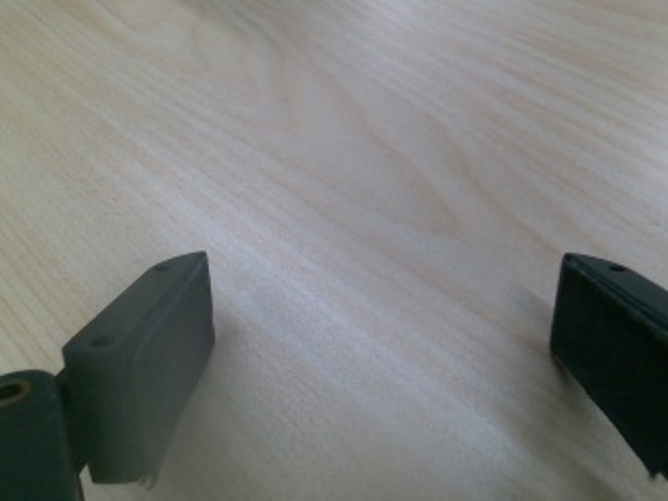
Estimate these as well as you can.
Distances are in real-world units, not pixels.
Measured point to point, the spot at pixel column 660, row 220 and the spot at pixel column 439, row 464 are 87 millimeters apart.
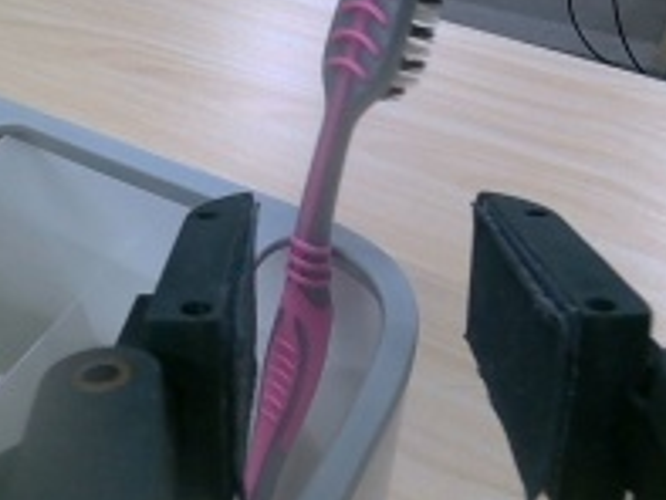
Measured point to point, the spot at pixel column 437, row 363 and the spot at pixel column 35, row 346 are 131 millimeters apart.
